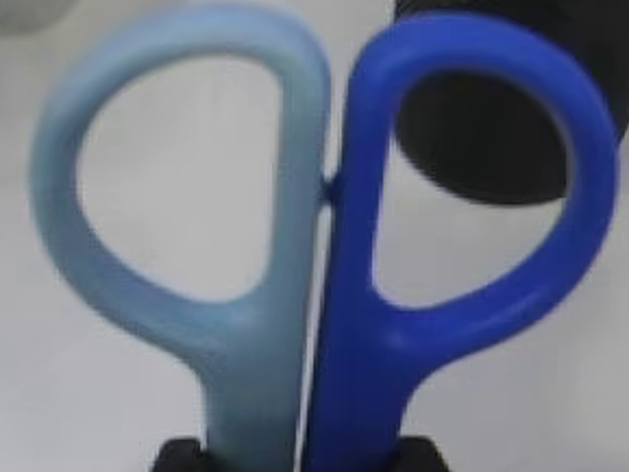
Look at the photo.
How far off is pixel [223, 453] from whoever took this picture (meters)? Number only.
0.112
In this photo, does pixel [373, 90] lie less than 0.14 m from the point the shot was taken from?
yes
